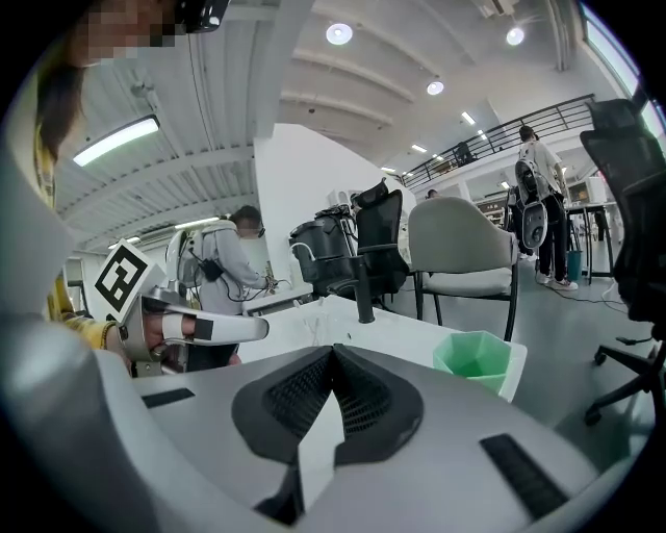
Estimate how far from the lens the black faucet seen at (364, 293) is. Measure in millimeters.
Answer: 391
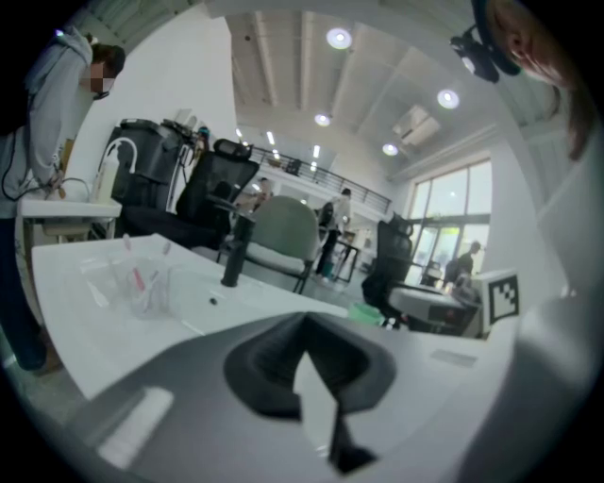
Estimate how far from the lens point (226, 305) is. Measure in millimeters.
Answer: 275
